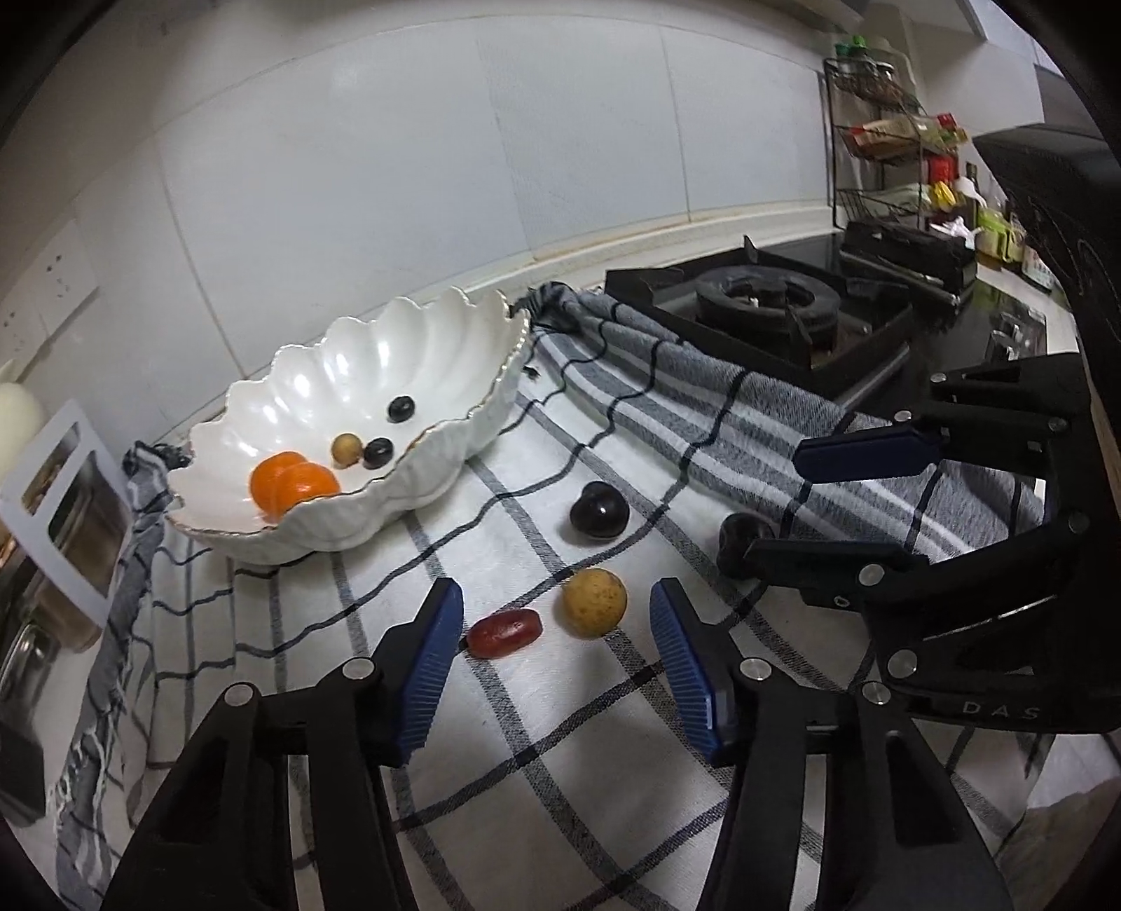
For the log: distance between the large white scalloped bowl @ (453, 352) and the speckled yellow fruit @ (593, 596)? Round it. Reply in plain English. Roughly 25 centimetres in a straight line.
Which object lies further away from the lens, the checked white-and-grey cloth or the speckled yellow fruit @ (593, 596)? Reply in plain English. Probably the speckled yellow fruit.
